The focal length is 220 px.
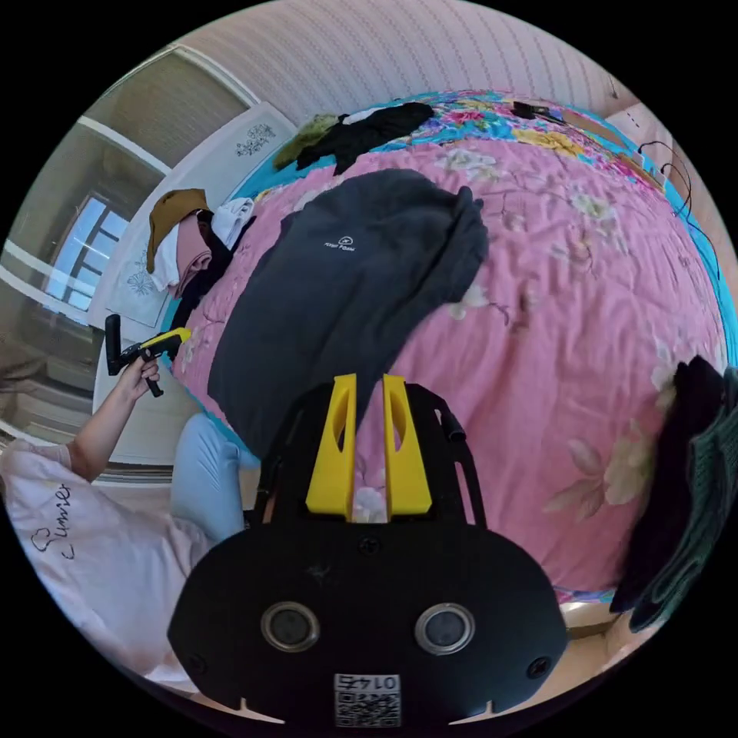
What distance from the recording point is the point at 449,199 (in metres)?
0.243

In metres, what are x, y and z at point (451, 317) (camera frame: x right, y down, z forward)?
(0.087, -0.064, 0.217)

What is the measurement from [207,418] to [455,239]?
66.4 centimetres

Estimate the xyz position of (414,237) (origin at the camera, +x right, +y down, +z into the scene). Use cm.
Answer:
(6.0, -19.0, 25.5)

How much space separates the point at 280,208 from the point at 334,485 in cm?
71.4

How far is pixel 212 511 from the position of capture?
332 millimetres

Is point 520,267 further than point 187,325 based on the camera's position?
No

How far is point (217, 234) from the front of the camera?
47.8cm

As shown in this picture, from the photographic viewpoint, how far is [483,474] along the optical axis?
0.171 m

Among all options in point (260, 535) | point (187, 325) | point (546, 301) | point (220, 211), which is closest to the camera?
point (260, 535)

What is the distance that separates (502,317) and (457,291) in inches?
2.25

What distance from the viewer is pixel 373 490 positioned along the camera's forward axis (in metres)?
0.216

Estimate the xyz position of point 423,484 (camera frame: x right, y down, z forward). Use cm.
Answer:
(1.7, 3.5, 6.4)

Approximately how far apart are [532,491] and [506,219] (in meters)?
0.334

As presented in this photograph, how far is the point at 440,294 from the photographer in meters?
0.223

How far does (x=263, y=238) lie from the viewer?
1.540ft

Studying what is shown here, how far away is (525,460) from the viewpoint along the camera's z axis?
0.516ft

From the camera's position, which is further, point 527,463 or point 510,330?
point 510,330

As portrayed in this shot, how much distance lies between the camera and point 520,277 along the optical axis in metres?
0.198

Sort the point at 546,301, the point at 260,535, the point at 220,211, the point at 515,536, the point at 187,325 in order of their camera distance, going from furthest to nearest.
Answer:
the point at 187,325
the point at 220,211
the point at 546,301
the point at 515,536
the point at 260,535

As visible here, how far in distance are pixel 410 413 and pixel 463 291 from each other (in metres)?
0.190

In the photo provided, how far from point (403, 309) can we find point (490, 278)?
0.110 m

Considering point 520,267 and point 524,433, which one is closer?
point 524,433
